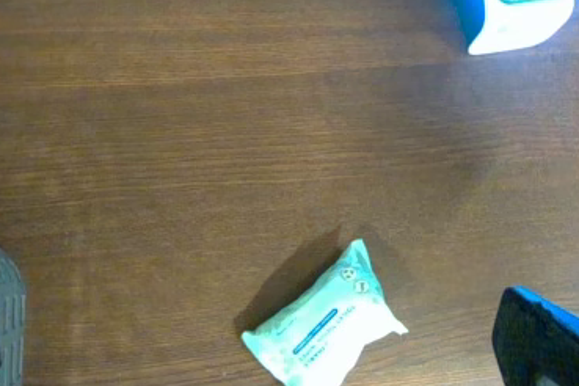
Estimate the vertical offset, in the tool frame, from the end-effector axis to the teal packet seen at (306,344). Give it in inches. 10.3 in down
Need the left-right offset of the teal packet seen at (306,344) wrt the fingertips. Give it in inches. 1.9 in right
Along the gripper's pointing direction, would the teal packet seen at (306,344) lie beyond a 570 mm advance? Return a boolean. False
